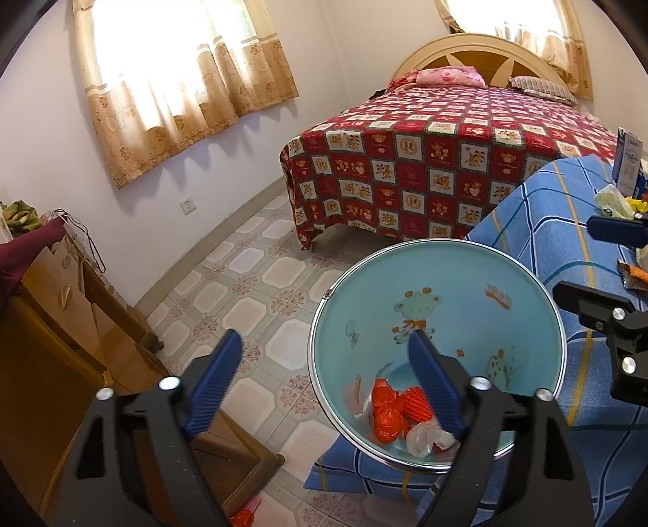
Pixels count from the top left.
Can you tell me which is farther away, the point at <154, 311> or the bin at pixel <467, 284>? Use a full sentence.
Seen from the camera, of the point at <154, 311> and the bin at pixel <467, 284> the further one is the point at <154, 311>.

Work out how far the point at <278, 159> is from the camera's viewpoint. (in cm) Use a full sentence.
Looking through the camera, the point at <278, 159> is about 191.3 centimetres away.

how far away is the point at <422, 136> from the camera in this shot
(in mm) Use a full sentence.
From the viewpoint of this photo, the point at <422, 136> is 620 millimetres away.

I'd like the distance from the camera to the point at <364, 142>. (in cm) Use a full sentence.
The depth of the point at <364, 142> is 74.5 centimetres.

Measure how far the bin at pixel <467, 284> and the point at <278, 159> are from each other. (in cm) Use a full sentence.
The distance separating the bin at pixel <467, 284> and the point at <278, 159> is roughly 194.5 centimetres.

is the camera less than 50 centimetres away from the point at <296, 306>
nope

